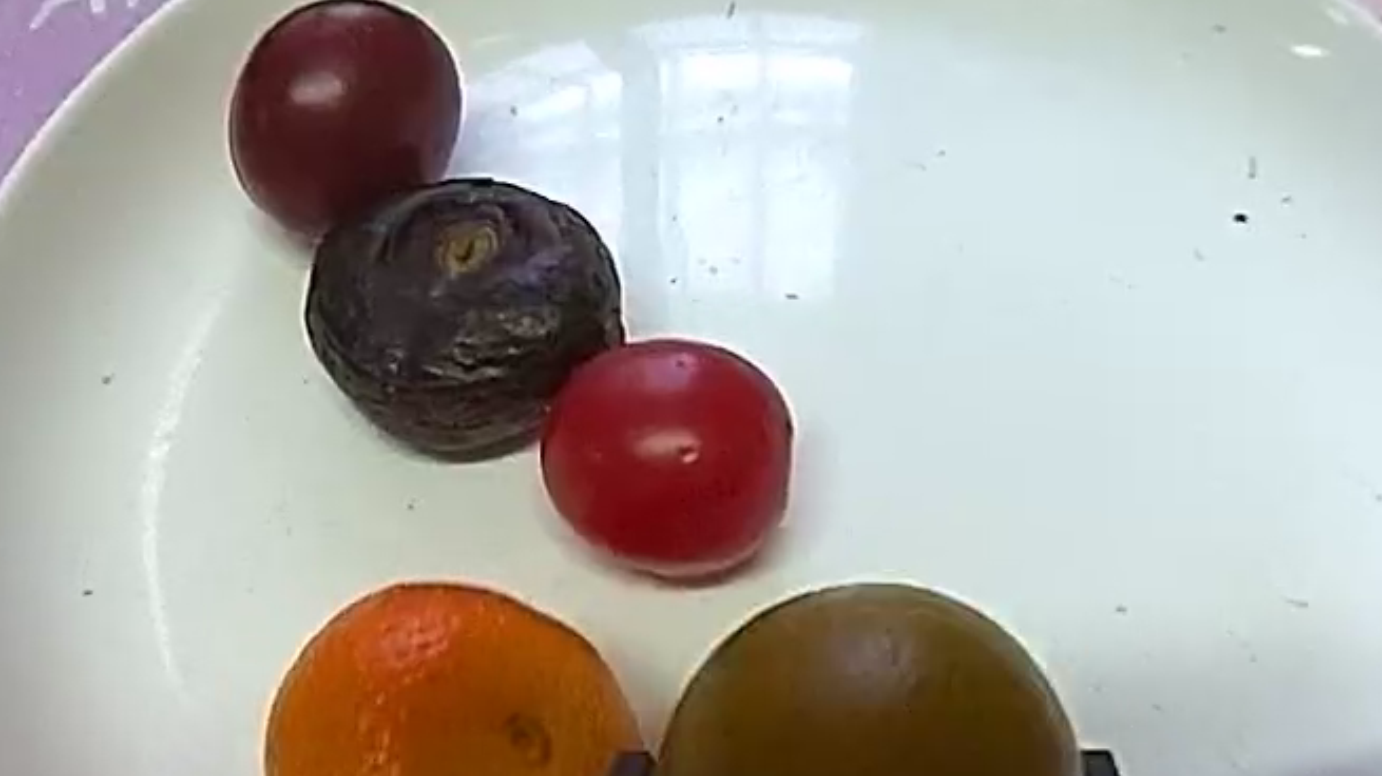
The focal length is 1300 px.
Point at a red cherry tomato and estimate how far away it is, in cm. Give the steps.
Position in the image: (665, 458)
Edge pixels: (542, 430), (790, 483)
Span in the image = √((790 − 542)² + (483 − 430)²) = 254 px
Physical span ≈ 3.2 cm
Distance from the camera = focal length × physical span / span in the image = 1300 × 3.2 / 254 = 16.4 cm
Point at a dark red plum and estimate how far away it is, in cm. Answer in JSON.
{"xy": [347, 114], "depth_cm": 18.0}
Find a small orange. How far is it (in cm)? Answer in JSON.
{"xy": [437, 760], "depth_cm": 12.9}
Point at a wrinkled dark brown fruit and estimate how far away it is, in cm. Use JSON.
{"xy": [461, 315], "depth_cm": 16.9}
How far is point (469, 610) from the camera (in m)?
0.137
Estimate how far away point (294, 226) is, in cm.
19.2
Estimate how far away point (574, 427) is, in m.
0.161
